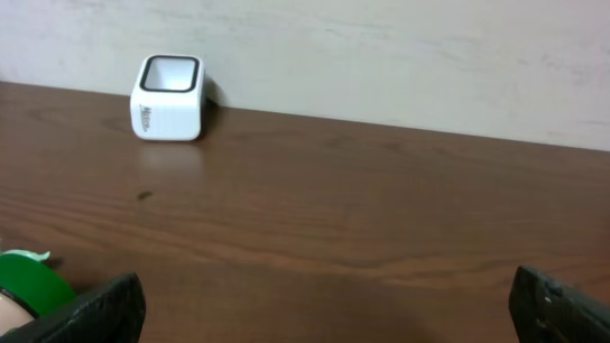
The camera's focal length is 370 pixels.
> How much further away from here is point (x=303, y=142) than point (x=382, y=311)?
23.1 centimetres
> So how far away from us is point (x=163, y=313) in this picture?
27.7 centimetres
> Give the depth of point (x=296, y=221) relative to the camera.
37.7 centimetres
> Which is farther from the spot the photo was taken from, point (x=412, y=278) or point (x=538, y=185)?
point (x=538, y=185)
> what is distance of point (x=269, y=322) to the camera
27.6 centimetres
> how far point (x=538, y=185) from point (x=269, y=322)
40.5 centimetres
